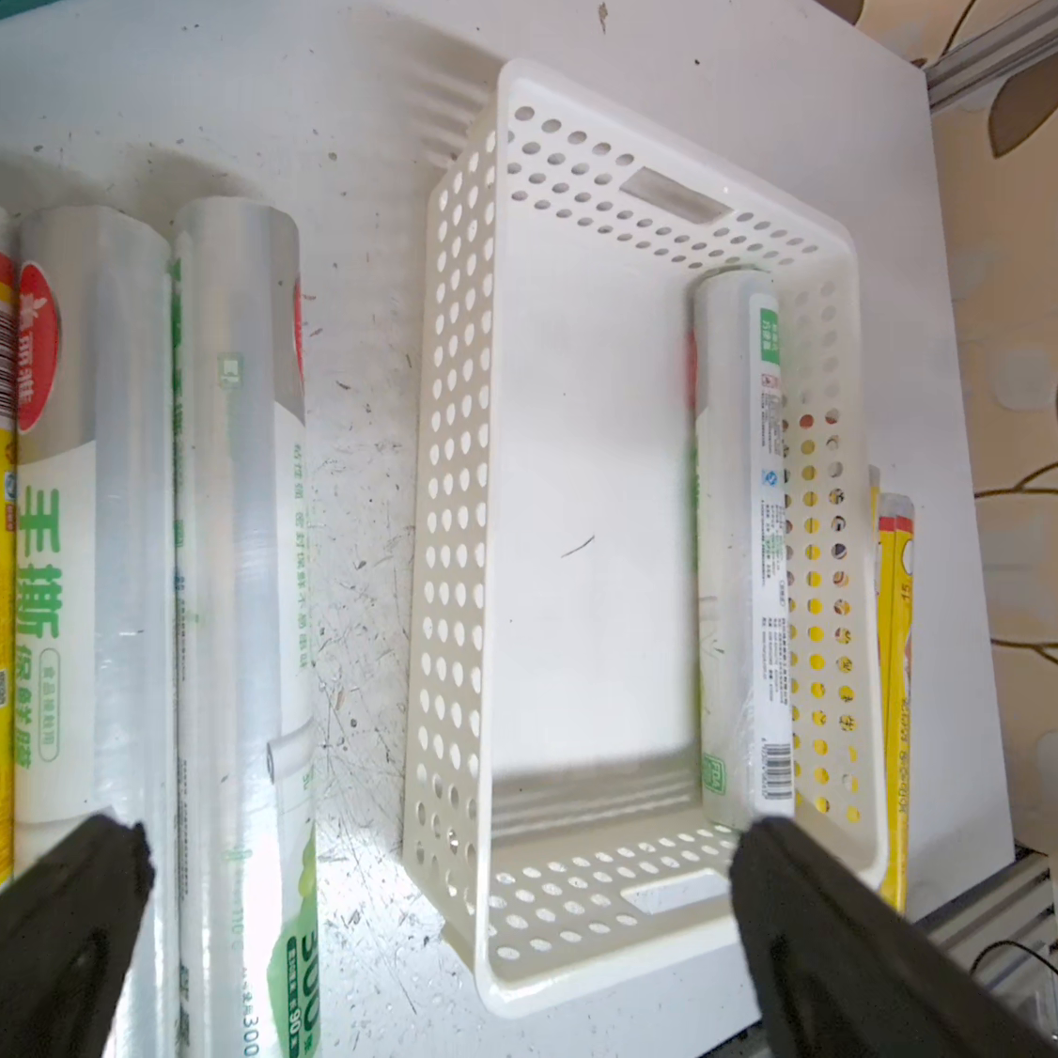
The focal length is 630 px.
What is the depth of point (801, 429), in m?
0.378
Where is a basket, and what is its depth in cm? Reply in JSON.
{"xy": [565, 852], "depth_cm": 30.1}
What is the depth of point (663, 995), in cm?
35.1
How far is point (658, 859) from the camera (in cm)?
30.4
